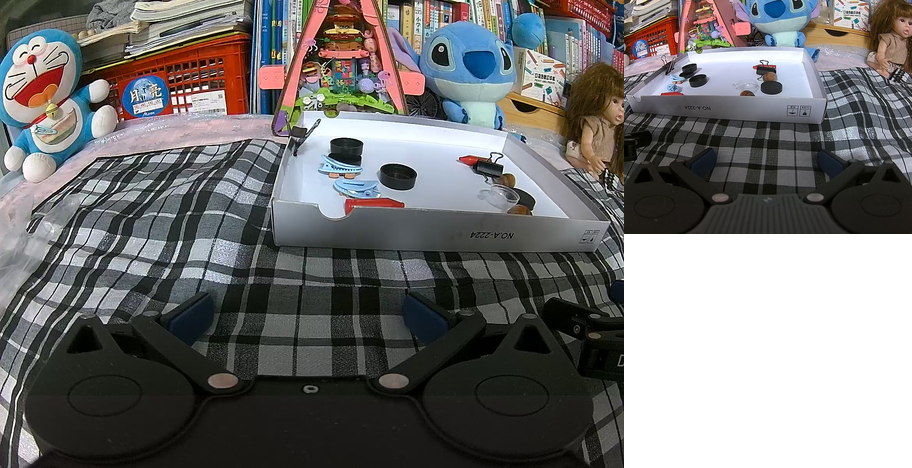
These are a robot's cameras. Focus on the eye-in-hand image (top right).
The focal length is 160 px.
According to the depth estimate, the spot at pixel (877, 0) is 12.2 inches from the camera.
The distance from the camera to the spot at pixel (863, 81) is 9.6 inches.
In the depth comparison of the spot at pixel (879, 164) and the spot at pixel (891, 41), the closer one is the spot at pixel (879, 164).
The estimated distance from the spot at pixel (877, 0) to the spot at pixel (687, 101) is 21.9 inches.
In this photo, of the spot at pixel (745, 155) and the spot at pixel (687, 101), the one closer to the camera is the spot at pixel (745, 155).
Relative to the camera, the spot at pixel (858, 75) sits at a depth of 10.3 inches.
